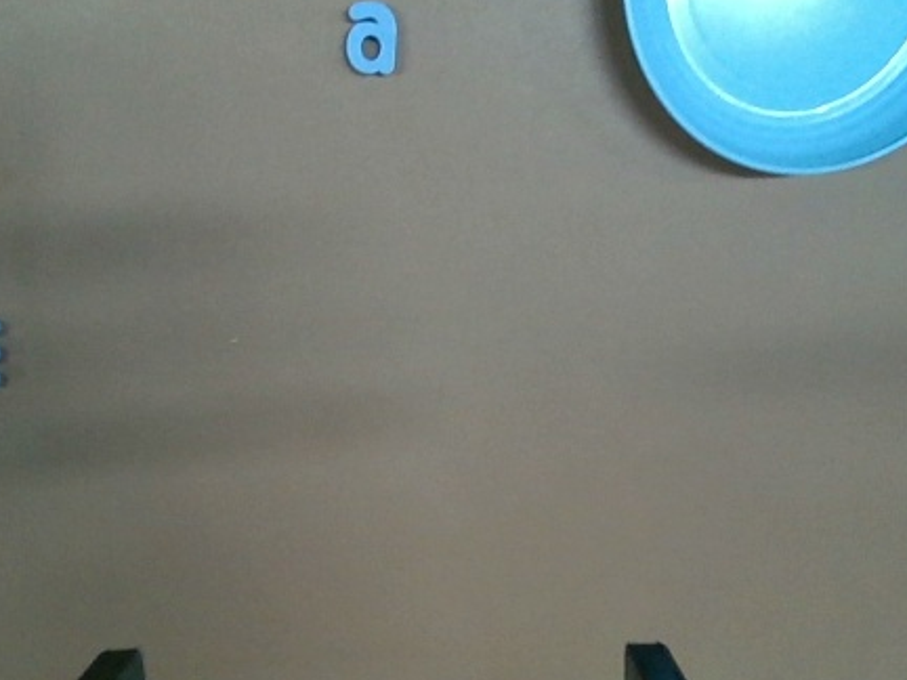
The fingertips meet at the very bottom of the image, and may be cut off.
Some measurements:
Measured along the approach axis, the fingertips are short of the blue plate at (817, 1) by 26.0 centimetres.
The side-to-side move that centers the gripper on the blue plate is 20.0 centimetres to the right.
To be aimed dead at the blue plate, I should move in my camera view up.
